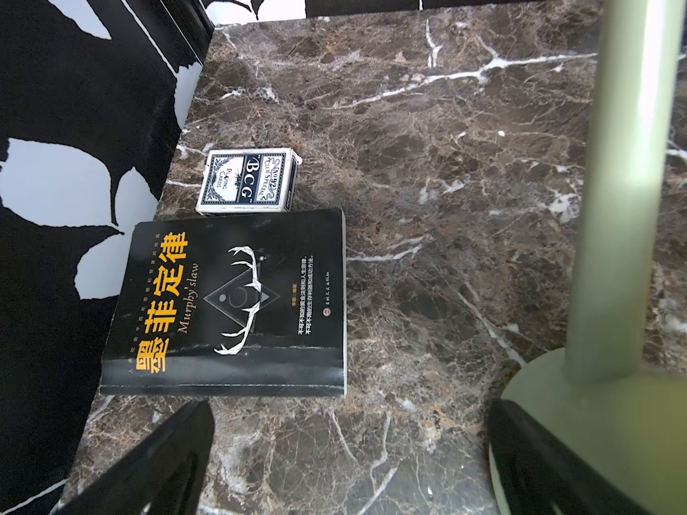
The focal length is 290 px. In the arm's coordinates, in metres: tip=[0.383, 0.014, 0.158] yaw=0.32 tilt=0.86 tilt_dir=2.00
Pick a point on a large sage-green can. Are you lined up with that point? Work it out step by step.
Large sage-green can: at (613, 222)
Going straight down, the gripper lands at: (371, 390)
Gap right in the image ≈ 0.116 m
Gap up in the image ≈ 0.069 m
Image right, in the arm's axes = (cos(yaw), sin(yaw)) = (cos(0.32), sin(0.32)) = (0.949, 0.315)
Image up, in the arm's axes = (-sin(yaw), cos(yaw)) = (-0.315, 0.949)
Move = gap right · image right + gap up · image up = 0.116 · (0.949, 0.315) + 0.069 · (-0.315, 0.949) = (0.088, 0.102) m
New position = tip + move = (0.383, 0.014) + (0.088, 0.102) = (0.471, 0.116) m
Length of the move = √(0.088² + 0.102²) = 0.135 m
Lined up (within 0.02 m)? 0.135 ≥ 0.02, so no
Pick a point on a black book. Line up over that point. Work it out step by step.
Black book: at (229, 307)
Going straight down, the gripper lands at: (371, 390)
Gap right in the image ≈ -0.120 m
Gap up in the image ≈ 0.061 m
Image right, in the arm's axes = (cos(yaw), sin(yaw)) = (cos(0.32), sin(0.32)) = (0.949, 0.315)
Image up, in the arm's axes = (-sin(yaw), cos(yaw)) = (-0.315, 0.949)
Move = gap right · image right + gap up · image up = -0.120 · (0.949, 0.315) + 0.061 · (-0.315, 0.949) = (-0.133, 0.020) m
New position = tip + move = (0.383, 0.014) + (-0.133, 0.020) = (0.250, 0.034) m
Length of the move = √((-0.133)² + 0.020²) = 0.134 m
Lined up before the move (within 0.02 m)? 0.134 ≥ 0.02, so no
